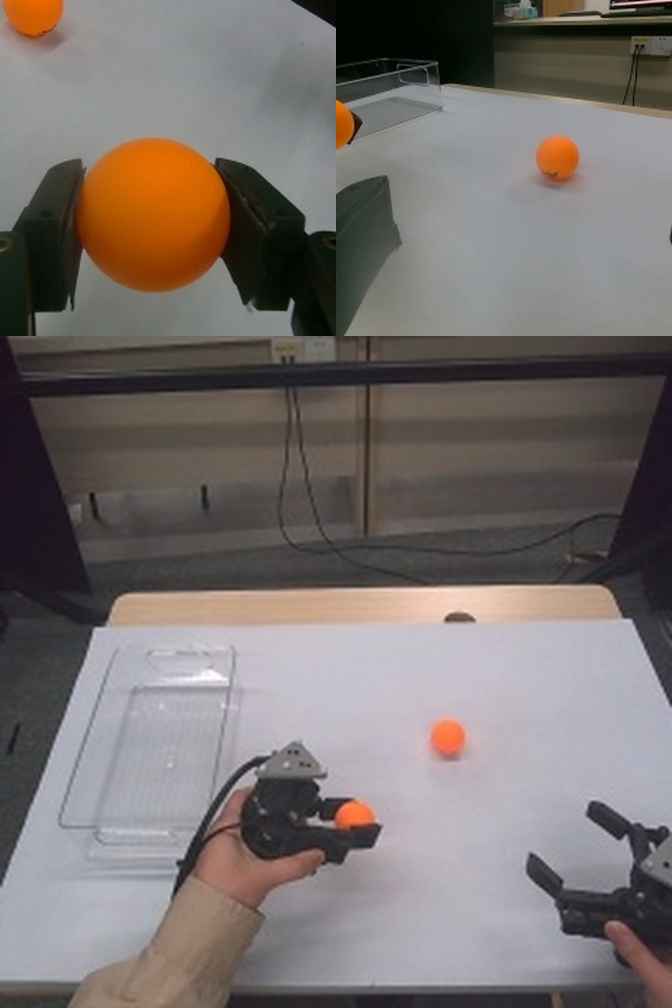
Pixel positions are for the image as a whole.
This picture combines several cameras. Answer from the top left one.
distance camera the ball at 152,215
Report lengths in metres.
I'd say 0.069 metres.
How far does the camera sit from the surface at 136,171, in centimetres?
7.2 centimetres from the camera.
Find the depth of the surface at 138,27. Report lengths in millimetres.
Depth: 284 millimetres.
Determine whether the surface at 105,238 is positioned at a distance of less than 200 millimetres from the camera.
Yes
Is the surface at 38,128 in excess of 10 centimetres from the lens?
Yes
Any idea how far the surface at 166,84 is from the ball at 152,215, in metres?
It's about 0.200 metres.
